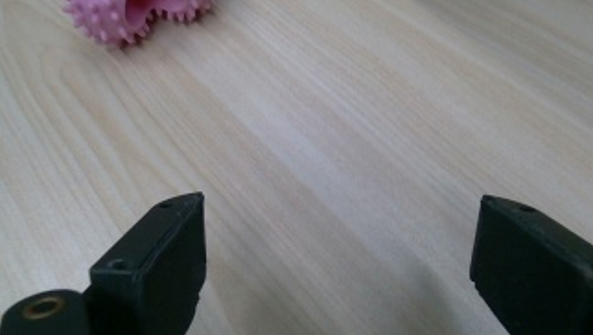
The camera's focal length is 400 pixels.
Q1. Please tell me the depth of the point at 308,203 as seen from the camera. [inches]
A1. 5.2 in

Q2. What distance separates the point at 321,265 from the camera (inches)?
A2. 4.8 in

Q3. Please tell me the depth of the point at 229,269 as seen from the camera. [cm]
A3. 12.3 cm

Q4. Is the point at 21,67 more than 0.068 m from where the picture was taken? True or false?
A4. True

